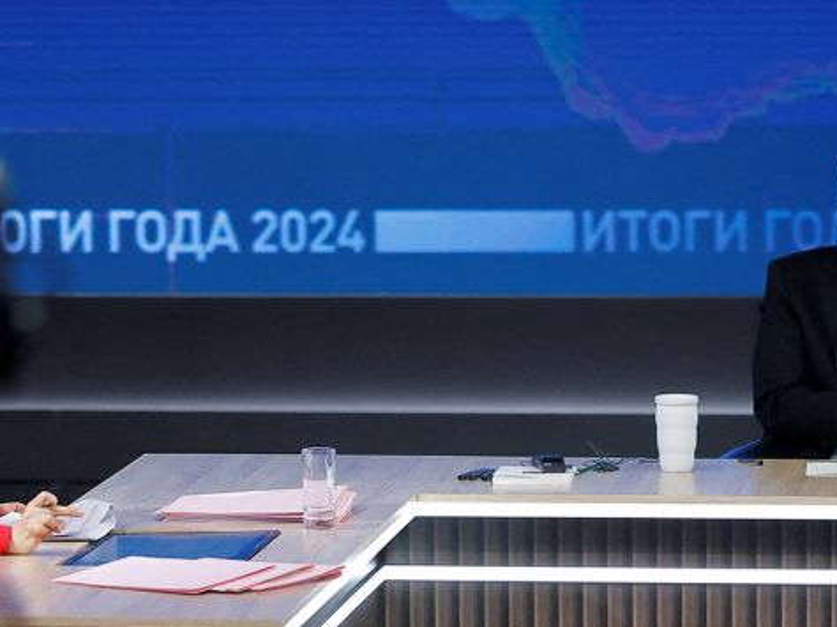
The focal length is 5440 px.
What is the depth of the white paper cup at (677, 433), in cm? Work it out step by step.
Edge pixels: (677, 393), (677, 473)
Real size ≈ 14.9 cm
Size in the image = 473 − 393 = 80 px
Depth = focal length × real size / size in the image = 5440 × 14.9 / 80 = 1013.2 cm
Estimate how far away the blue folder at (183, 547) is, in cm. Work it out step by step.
Edge pixels: (84, 549), (272, 542)
Real size ≈ 30.6 cm
Size in the image = √((272 − 84)² + (549 − 542)²) = 188 px
Depth = focal length × real size / size in the image = 5440 × 30.6 / 188 = 885.4 cm
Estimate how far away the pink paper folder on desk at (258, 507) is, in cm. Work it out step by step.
Edge pixels: (162, 508), (355, 503)
Real size ≈ 33.5 cm
Size in the image = √((355 − 162)² + (508 − 503)²) = 193 px
Depth = focal length × real size / size in the image = 5440 × 33.5 / 193 = 944.2 cm
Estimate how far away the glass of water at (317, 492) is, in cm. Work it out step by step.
Edge pixels: (319, 447), (319, 528)
Real size ≈ 13.9 cm
Size in the image = 528 − 447 = 81 px
Depth = focal length × real size / size in the image = 5440 × 13.9 / 81 = 933.5 cm
